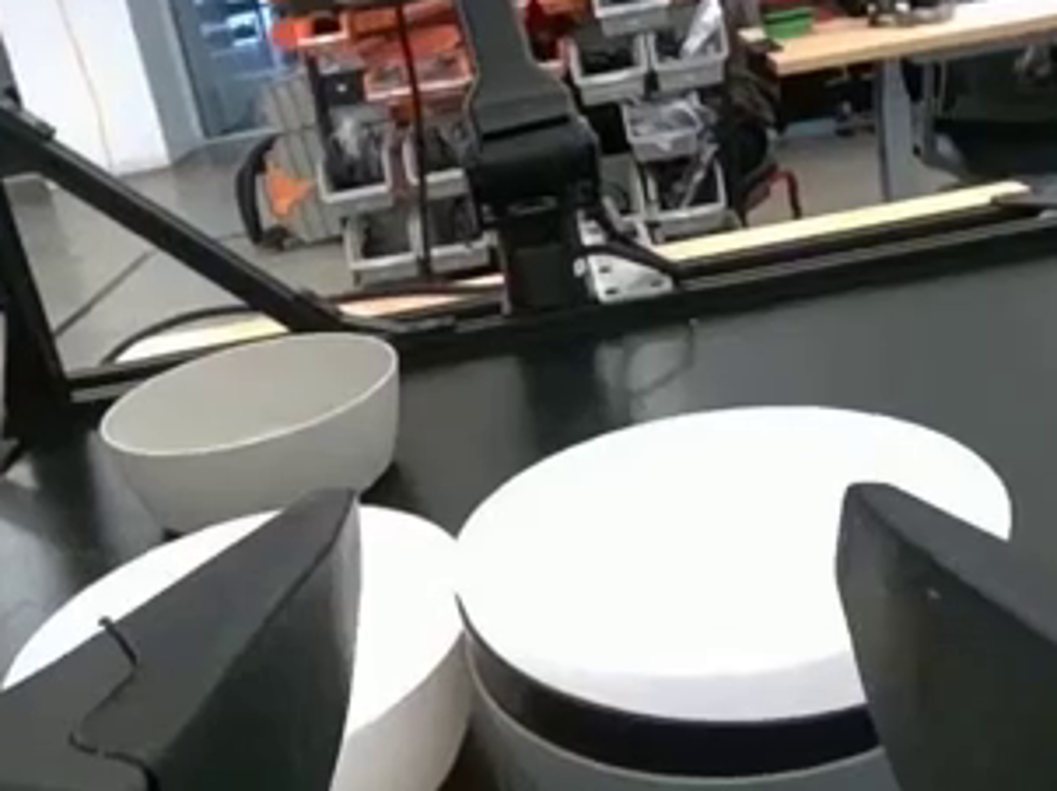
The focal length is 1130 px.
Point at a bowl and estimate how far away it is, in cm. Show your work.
Location: (299, 435)
Endpoints: (118, 460), (398, 396)
Size in the image = √((398 - 118)² + (460 - 396)²) = 287 px
Real size ≈ 14.7 cm
Depth = focal length · real size / size in the image = 1130 · 14.7 / 287 = 57.9 cm
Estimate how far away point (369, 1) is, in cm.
260.3
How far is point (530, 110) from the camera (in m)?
0.741
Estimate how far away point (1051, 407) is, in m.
0.566
